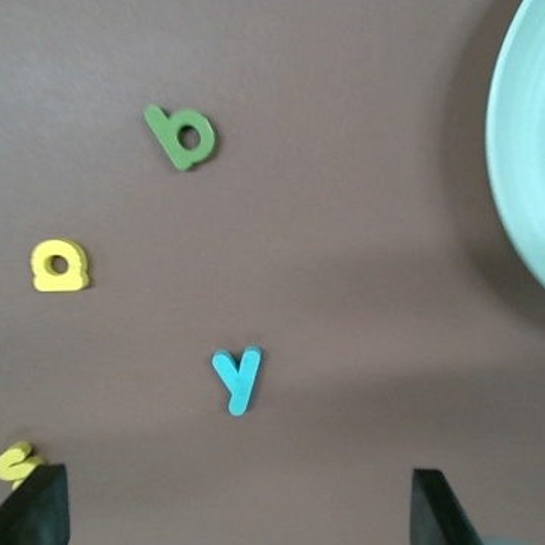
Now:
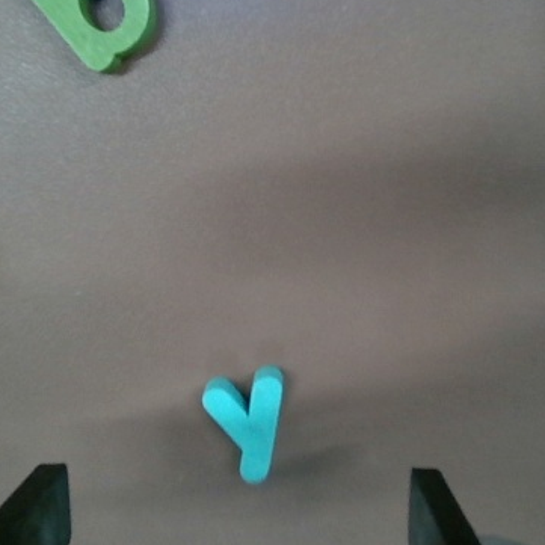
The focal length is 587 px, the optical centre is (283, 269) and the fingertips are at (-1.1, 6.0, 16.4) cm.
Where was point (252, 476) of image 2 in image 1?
[236, 411]
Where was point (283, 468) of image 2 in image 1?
[255, 409]
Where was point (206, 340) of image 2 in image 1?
[218, 325]
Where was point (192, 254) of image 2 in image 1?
[217, 275]
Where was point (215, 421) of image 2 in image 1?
[217, 374]
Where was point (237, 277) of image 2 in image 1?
[242, 291]
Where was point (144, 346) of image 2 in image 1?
[181, 325]
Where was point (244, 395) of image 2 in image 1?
[237, 360]
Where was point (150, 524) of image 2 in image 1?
[167, 437]
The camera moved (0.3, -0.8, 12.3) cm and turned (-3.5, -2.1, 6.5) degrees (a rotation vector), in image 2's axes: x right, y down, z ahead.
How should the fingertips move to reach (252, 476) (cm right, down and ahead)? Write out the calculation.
Same point in image 1: (236, 411)
Lens distortion: small
Corrected for the turn = (236, 411) rotated by (3.5, 2.1, -6.5) degrees = (272, 377)
Shift in y = 377 - 476 = -99 px
Pixels from centre = 377 - 269 = 108 px
Depth = (focal length × move down - pixels from centre × move ahead) / shift = (587 × (-0.8) - 108 × 12.3) / (-99) = (-469.6 - 1328.4) / (-99) = -1798 / (-99) = 18.2 cm
Right of the camera = (x - centre x) × depth / focal length = (252 - 283) × 18.2 / 587 = -1.0 cm
Down from the camera = (y - centre y) × depth / focal length = (476 - 269) × 18.2 / 587 = 6.4 cm
Offset = (right, down, depth) - fingertips = (-1.0, 6.4, 18.2) - (-1.1, 6.0, 16.4) = (0.1, 0.4, 1.8) cm
Between the fingers? no
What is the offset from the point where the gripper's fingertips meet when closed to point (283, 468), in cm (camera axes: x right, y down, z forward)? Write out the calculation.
Same point in image 1: (255, 409)
Lens distortion: small
Corrected for the turn = (255, 409) rotated by (3.5, 2.1, -6.5) degrees = (291, 373)
Shift in y = 373 - 468 = -95 px
Pixels from centre = 373 - 269 = 104 px
Depth = (focal length × move down - pixels from centre × move ahead) / shift = (587 × (-0.8) - 104 × 12.3) / (-95) = (-469.6 - 1279.2) / (-95) = -1748.8 / (-95) = 18.4 cm
Right of the camera = (x - centre x) × depth / focal length = (283 - 283) × 18.4 / 587 = 0.0 cm
Down from the camera = (y - centre y) × depth / focal length = (468 - 269) × 18.4 / 587 = 6.2 cm
Offset = (right, down, depth) - fingertips = (0.0, 6.2, 18.4) - (-1.1, 6.0, 16.4) = (1.1, 0.2, 2.0) cm
Between the fingers? no
